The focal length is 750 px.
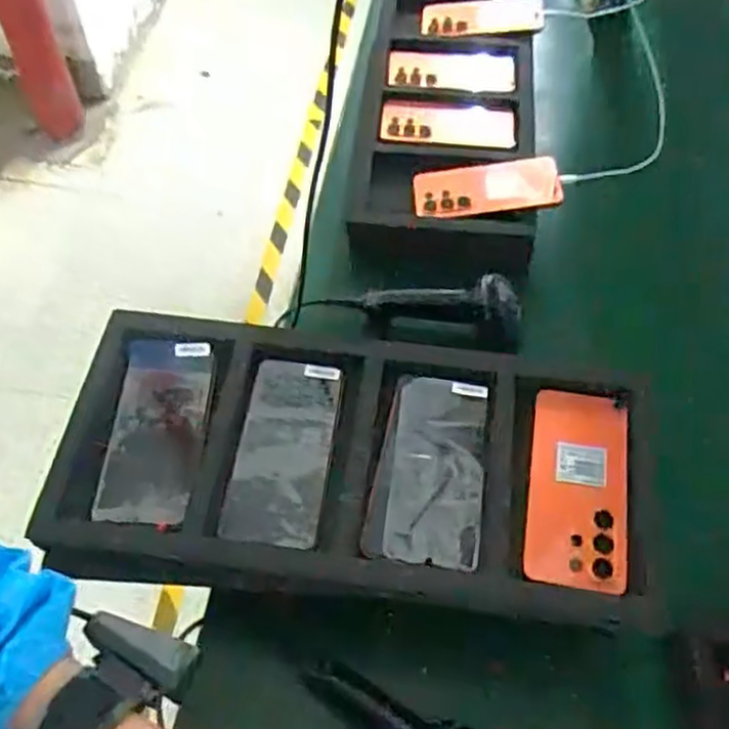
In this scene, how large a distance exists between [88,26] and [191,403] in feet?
6.06

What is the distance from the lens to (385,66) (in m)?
1.02

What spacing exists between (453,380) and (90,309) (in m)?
1.40

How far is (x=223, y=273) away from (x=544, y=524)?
1.44 meters

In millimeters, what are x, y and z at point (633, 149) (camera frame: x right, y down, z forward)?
(392, -313, 1097)

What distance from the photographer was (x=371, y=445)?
630mm

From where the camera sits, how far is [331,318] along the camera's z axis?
86.6cm

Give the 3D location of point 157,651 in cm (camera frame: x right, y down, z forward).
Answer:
(-12.4, 17.2, 45.1)

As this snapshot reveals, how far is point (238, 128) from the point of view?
2.09 m

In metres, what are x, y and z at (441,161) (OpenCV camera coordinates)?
(0.098, -0.257, 0.953)

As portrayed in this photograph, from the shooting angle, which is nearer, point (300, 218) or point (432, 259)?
point (432, 259)

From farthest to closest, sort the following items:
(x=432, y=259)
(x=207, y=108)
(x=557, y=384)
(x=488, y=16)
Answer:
1. (x=207, y=108)
2. (x=488, y=16)
3. (x=432, y=259)
4. (x=557, y=384)

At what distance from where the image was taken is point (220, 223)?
1897 millimetres

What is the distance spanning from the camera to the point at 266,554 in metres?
0.59

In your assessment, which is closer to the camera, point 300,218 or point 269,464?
point 269,464

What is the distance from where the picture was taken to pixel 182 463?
0.63m

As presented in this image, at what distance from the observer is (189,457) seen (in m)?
0.63

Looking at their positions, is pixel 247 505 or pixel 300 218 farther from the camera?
pixel 300 218

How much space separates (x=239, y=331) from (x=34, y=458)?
1.20 meters

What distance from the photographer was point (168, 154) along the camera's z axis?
1.97 meters

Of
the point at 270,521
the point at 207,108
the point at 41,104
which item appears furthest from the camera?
the point at 207,108

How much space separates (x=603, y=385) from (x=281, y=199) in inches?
56.98

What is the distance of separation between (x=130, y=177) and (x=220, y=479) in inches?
59.14
